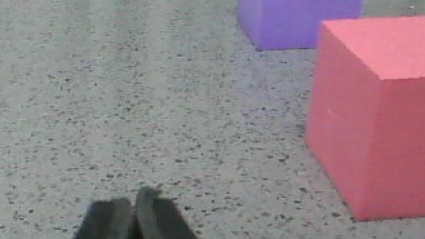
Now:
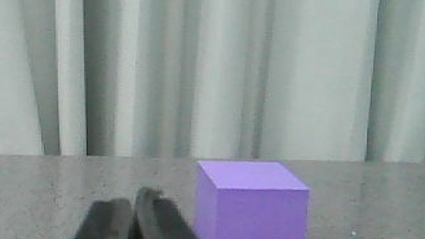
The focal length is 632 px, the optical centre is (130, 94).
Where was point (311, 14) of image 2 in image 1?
out of view
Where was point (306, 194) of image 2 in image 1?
out of view
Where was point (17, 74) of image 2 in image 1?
out of view
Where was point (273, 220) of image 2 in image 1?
out of view
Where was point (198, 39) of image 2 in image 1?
out of view
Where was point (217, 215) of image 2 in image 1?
out of view
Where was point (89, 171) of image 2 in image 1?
out of view
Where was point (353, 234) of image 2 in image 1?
[411, 7]
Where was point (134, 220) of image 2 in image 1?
on the gripper
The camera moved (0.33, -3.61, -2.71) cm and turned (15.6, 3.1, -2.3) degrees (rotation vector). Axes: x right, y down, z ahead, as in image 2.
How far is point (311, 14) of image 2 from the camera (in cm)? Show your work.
In image 1: out of view, so can't triangulate
Depth by eye ~ 67.2 cm
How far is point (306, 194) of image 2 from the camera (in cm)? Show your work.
In image 1: out of view, so can't triangulate
Depth by eye ~ 40.7 cm
